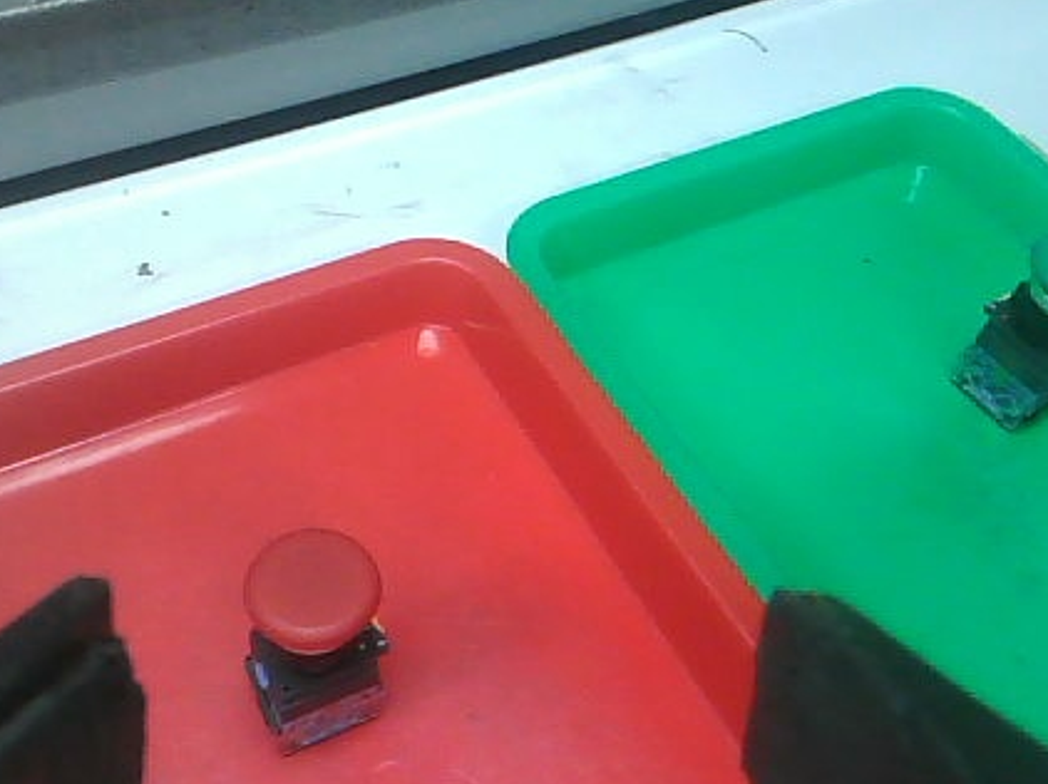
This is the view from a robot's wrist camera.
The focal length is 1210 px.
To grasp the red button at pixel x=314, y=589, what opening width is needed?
around 0.037 m
